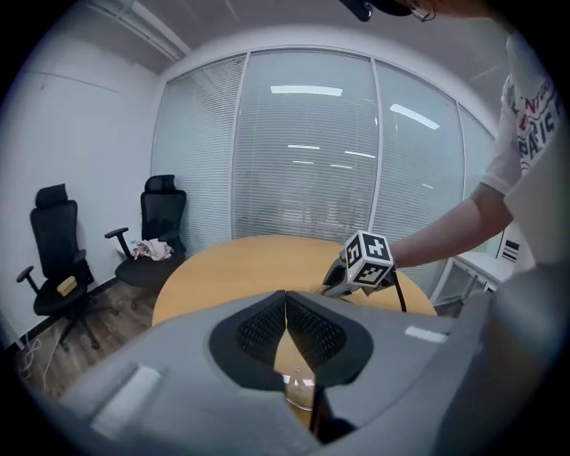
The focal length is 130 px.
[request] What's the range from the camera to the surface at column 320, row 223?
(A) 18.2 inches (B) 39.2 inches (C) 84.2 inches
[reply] (B) 39.2 inches
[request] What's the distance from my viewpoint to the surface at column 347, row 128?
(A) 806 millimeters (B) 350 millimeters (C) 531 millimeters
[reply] (A) 806 millimeters
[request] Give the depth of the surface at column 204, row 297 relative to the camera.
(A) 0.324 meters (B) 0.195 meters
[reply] (A) 0.324 meters
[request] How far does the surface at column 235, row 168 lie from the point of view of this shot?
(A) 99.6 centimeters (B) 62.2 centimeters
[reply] (A) 99.6 centimeters
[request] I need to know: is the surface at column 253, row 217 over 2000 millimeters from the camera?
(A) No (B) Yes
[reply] (A) No
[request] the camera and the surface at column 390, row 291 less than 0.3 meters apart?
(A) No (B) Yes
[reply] (A) No
